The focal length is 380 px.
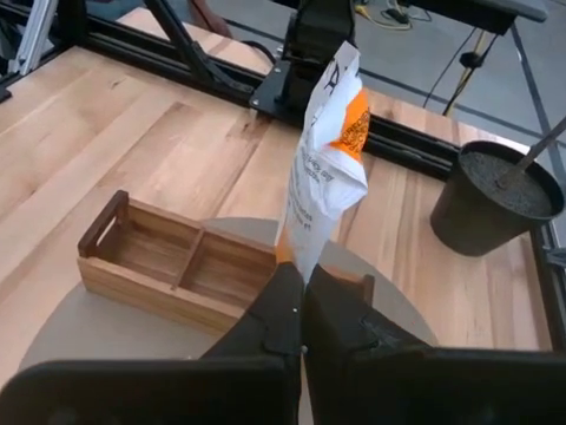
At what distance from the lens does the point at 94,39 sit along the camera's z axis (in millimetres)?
574

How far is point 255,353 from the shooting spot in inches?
2.31

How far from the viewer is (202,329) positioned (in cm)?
33.4

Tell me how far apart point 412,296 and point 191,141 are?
32.8 centimetres

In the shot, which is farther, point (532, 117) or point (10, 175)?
point (532, 117)

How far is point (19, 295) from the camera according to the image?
31.8cm

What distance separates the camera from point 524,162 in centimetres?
42.1

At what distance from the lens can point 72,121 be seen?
0.472 meters

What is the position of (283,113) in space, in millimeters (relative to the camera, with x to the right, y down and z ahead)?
(0, -140, 548)

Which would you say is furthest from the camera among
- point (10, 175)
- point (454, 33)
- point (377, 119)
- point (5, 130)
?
point (454, 33)

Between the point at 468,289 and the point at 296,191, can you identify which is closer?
the point at 296,191

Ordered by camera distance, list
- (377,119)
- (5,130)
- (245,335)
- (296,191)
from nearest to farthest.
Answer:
(245,335), (296,191), (5,130), (377,119)

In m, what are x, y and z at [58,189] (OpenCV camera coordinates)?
(-0.243, -0.025, 0.399)

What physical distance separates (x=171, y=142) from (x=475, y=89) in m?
2.895

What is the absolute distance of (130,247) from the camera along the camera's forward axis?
0.365m

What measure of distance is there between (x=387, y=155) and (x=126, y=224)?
375 mm

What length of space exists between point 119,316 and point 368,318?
0.309 metres

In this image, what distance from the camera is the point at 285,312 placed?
0.242 ft

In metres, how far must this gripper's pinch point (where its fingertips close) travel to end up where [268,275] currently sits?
0.266

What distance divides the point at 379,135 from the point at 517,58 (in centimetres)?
356.1

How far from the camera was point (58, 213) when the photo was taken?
1.247ft

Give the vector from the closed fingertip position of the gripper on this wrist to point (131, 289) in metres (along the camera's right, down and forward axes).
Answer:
(-0.131, 0.045, 0.203)

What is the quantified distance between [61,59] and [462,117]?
2.483m

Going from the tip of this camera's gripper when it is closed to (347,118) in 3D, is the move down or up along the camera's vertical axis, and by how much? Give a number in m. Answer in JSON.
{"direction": "up", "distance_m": 0.042}

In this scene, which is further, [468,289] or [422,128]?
[422,128]

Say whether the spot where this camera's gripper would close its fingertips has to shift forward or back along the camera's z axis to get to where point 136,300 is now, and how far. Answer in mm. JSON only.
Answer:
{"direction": "forward", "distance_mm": 215}

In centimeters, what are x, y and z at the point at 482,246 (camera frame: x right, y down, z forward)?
(23.0, 3.9, 45.3)
